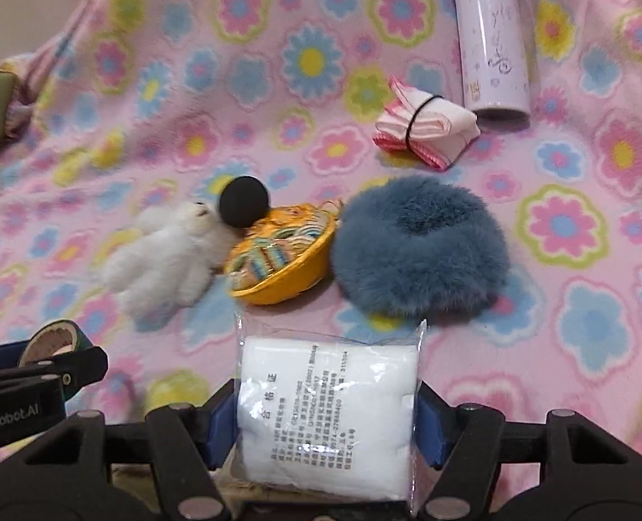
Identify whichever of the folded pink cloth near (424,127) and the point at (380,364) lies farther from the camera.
The folded pink cloth near (424,127)
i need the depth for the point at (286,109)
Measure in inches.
~17 in
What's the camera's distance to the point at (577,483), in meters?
~0.05 m
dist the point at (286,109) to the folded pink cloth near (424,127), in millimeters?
~167 mm
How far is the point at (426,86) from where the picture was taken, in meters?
~0.39 m
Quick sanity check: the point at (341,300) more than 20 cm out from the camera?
Yes
